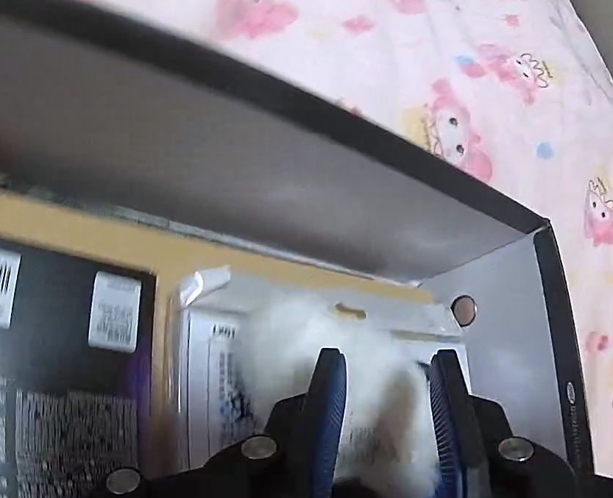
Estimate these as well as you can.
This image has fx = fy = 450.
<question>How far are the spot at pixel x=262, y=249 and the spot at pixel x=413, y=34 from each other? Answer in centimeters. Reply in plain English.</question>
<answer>The distance is about 25.5 centimeters.</answer>
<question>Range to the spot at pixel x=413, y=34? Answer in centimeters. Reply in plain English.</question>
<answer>It's 36.2 centimeters away.</answer>
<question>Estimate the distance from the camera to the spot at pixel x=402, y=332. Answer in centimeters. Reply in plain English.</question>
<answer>Somewhere near 23.1 centimeters.</answer>
